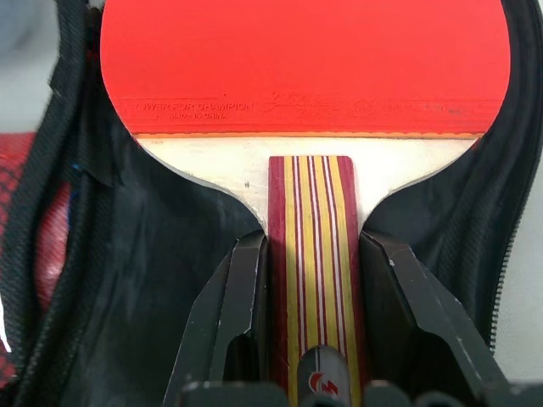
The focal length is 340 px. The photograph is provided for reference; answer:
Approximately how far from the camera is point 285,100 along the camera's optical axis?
110 mm

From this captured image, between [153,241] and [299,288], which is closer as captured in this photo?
[299,288]

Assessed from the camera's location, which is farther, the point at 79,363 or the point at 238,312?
the point at 79,363

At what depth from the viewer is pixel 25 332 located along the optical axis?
97 mm

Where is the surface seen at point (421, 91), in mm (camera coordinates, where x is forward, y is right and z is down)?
(113, 52, -38)

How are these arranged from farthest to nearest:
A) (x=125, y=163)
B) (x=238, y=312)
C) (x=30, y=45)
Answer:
(x=30, y=45)
(x=125, y=163)
(x=238, y=312)

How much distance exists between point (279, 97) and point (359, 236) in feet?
0.172

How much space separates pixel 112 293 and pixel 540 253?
139 millimetres

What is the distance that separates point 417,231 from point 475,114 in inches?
1.77

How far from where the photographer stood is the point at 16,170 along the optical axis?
113 millimetres

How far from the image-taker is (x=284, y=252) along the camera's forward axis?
8.8cm

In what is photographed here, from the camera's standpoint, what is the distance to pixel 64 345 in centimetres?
9.9

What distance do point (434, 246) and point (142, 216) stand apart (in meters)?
0.098

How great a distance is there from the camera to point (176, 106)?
0.358ft

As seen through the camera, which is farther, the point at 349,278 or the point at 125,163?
the point at 125,163

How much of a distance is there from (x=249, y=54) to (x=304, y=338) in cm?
9.0

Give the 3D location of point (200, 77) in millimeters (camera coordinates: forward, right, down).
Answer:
(111, -22, -42)

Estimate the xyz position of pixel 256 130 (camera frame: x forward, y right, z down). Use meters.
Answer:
(0.108, -0.004, -0.024)

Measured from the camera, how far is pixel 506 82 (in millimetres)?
116

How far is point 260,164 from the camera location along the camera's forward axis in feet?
0.343

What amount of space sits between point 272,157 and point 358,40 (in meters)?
0.053

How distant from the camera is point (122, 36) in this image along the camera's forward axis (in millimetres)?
111

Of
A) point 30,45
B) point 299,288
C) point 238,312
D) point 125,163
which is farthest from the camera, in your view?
point 30,45
